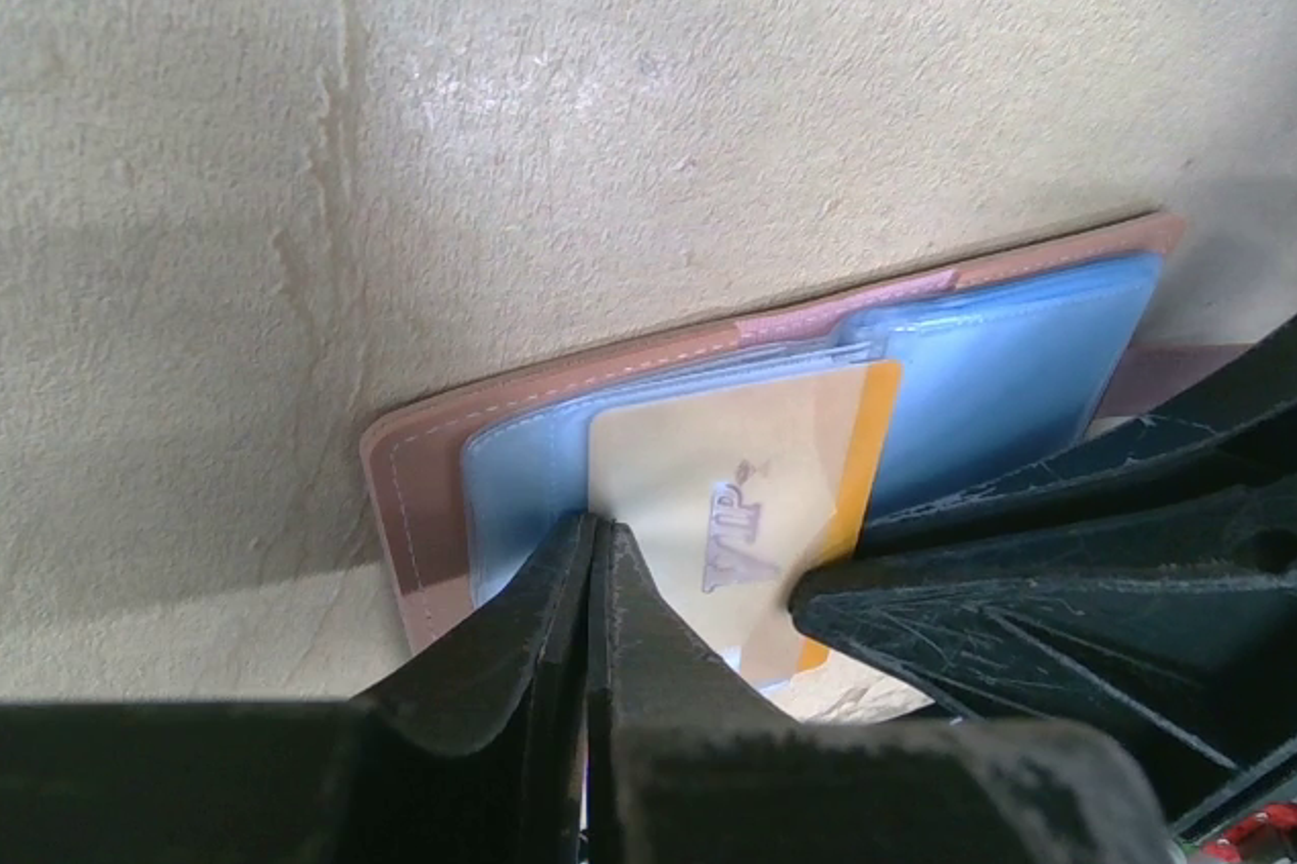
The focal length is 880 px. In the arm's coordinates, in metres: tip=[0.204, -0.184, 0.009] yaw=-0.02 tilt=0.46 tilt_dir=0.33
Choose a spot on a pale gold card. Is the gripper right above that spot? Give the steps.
Pale gold card: at (732, 470)
Going straight down, the gripper lands at: (580, 512)
Offset right in the picture ≈ 0.025 m
Offset up in the picture ≈ 0.007 m
Picture right, in the arm's axes = (cos(yaw), sin(yaw)) = (cos(-0.02), sin(-0.02)) = (1.000, -0.020)
Picture up, in the arm's axes = (-sin(yaw), cos(yaw)) = (0.020, 1.000)
Move = offset right * picture right + offset up * picture up = 0.025 * (1.000, -0.020) + 0.007 * (0.020, 1.000) = (0.025, 0.007) m
New position = tip + move = (0.204, -0.184) + (0.025, 0.007) = (0.229, -0.177) m
Distance to move = sqrt(0.025^2 + 0.007^2) = 0.026 m
Lined up (within 0.02 m)? 0.026 >= 0.02, so no
